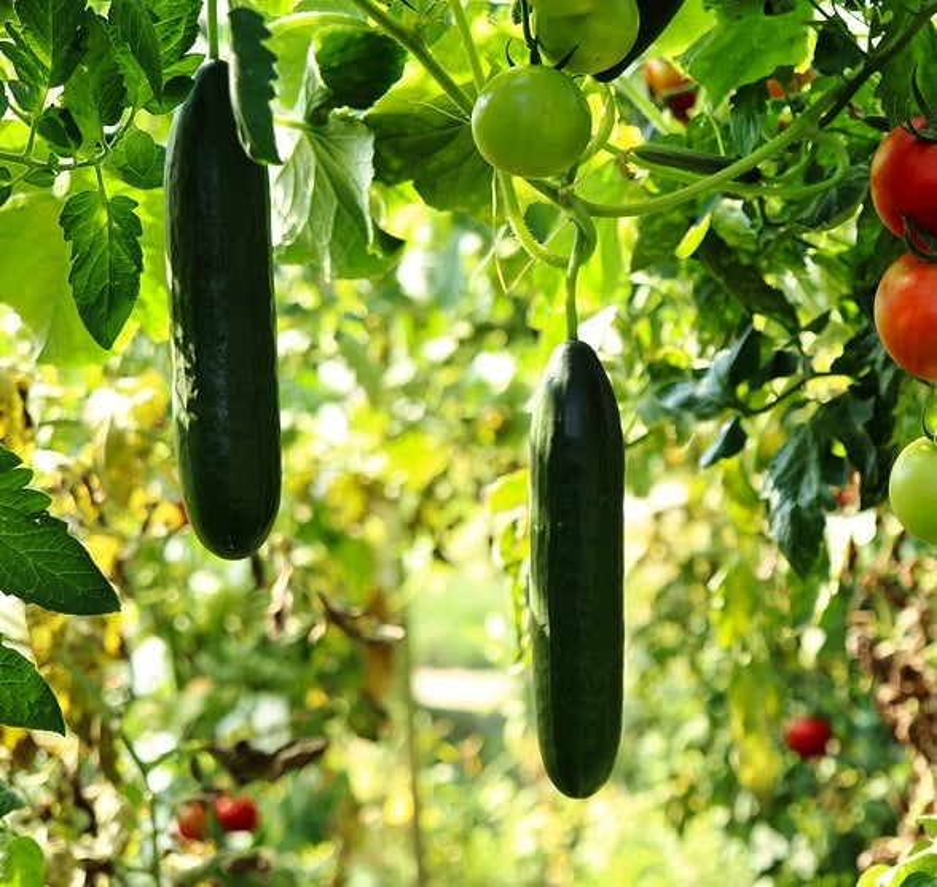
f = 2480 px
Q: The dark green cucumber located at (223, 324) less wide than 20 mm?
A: Nope.
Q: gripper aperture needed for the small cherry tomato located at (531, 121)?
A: About 48 mm.
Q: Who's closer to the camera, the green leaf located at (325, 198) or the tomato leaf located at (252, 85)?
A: The tomato leaf.
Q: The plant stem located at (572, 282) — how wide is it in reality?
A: About 4 mm.
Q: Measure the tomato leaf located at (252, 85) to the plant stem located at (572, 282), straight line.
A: About 226 mm.
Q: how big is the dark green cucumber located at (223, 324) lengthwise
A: About 201 mm.
